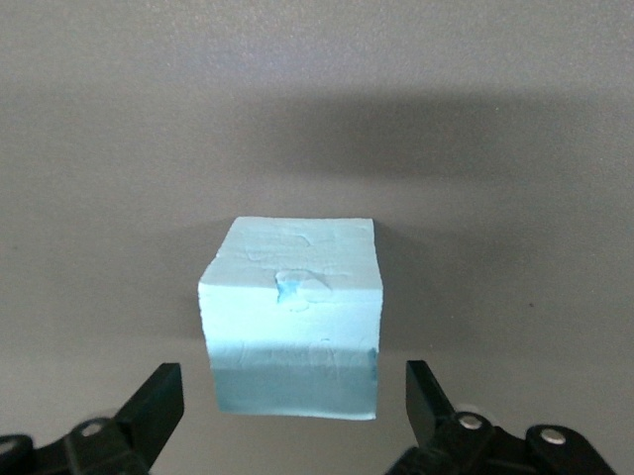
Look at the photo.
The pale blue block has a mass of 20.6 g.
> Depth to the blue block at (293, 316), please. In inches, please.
4.7in.
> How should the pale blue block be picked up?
Grip it gently by its left and right sides, avoiding the damaged spot on its front top edge.
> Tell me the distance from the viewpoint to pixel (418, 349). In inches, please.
7.7in.
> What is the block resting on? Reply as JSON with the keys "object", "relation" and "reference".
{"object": "pale blue block", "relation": "on", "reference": "plain grey surface"}
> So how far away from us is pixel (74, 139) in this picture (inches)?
6.3in.
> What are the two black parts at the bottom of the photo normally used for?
Grasping and holding objects
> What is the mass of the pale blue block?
20.6 g
